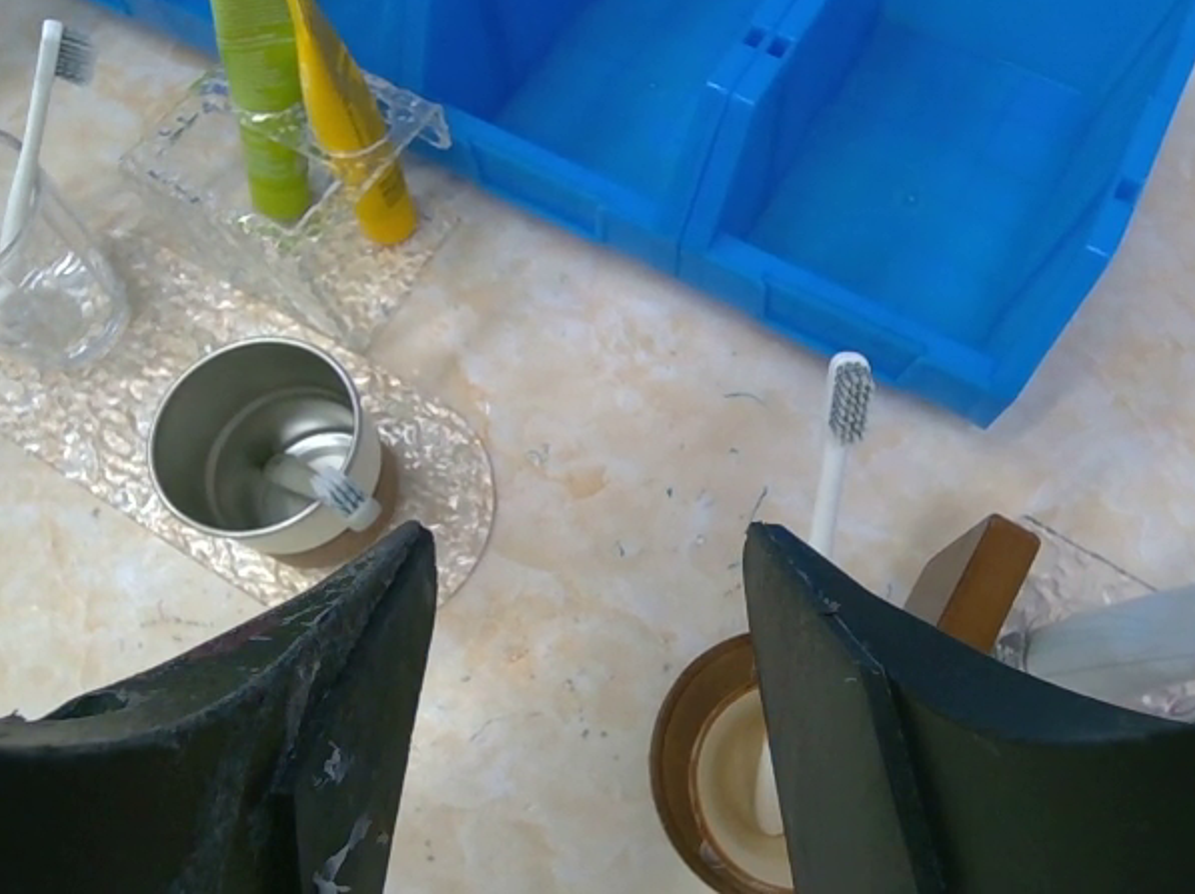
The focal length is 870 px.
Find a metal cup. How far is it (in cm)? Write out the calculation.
Position in the image: (259, 403)
Opposite edges: (161, 405), (377, 480)
Size in pixels = √((377 - 161)² + (480 - 405)²) = 229 px
Real size ≈ 8.4 cm
Distance = focal length × real size / size in pixels = 870 × 8.4 / 229 = 31.9 cm
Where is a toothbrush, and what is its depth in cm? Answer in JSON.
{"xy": [65, 49], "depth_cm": 29.8}
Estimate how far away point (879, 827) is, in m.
0.078
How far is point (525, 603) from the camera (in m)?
0.373
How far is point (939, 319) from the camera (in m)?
0.417
